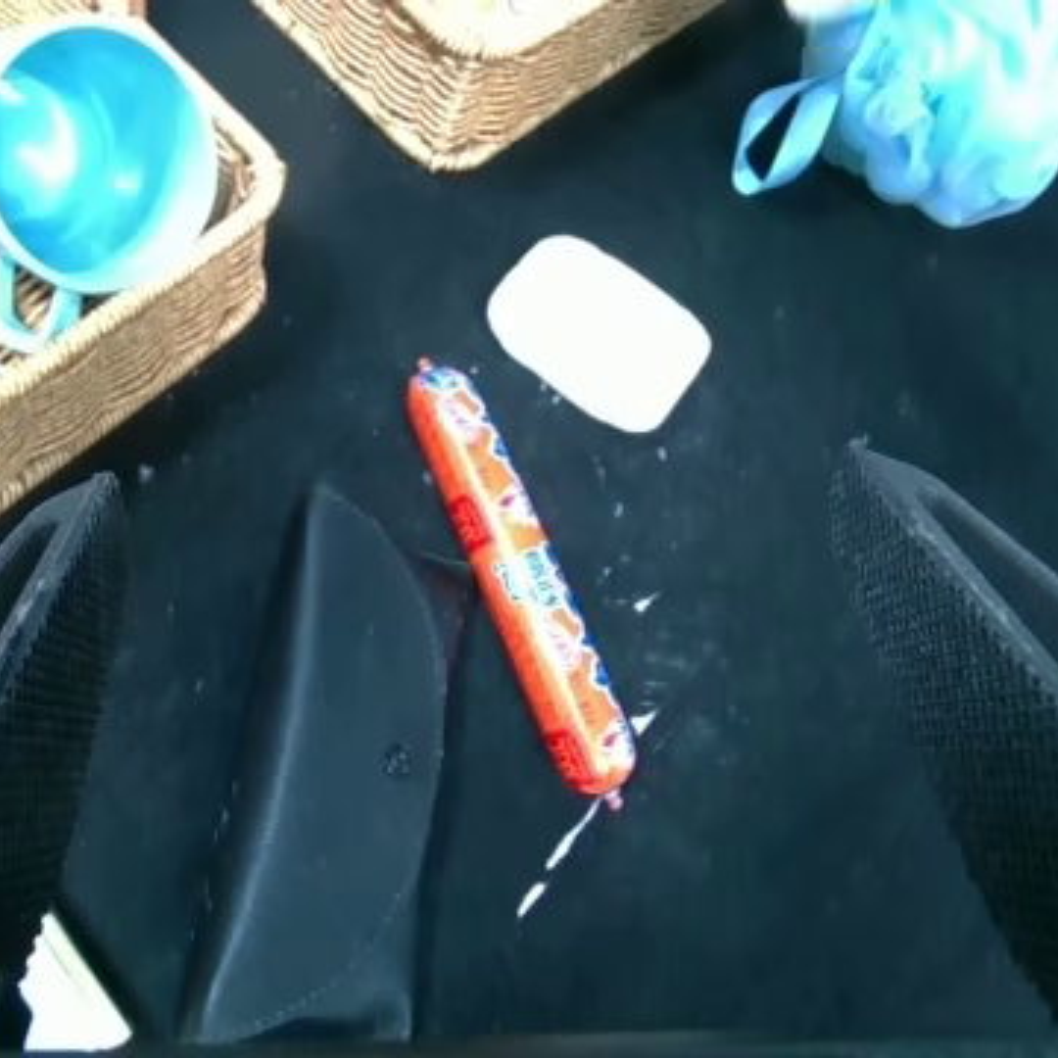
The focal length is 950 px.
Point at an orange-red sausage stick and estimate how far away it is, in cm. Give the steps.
Pixel: (483, 489)
Edges: (487, 598), (560, 567)
Span in pixels = sqrt((560 - 487)^2 + (598 - 567)^2) = 79 px
Physical span: about 2.8 cm
Distance from the camera = focal length * physical span / span in pixels = 950 * 2.8 / 79 = 33.7 cm
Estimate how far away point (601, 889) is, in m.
0.319
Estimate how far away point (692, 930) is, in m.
0.319
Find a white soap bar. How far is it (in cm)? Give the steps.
Pixel: (592, 327)
Edges: (516, 271), (681, 395)
Span in pixels = sqrt((681 - 516)^2 + (395 - 271)^2) = 206 px
Physical span: about 8.7 cm
Distance from the camera = focal length * physical span / span in pixels = 950 * 8.7 / 206 = 40.1 cm
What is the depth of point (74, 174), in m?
0.298
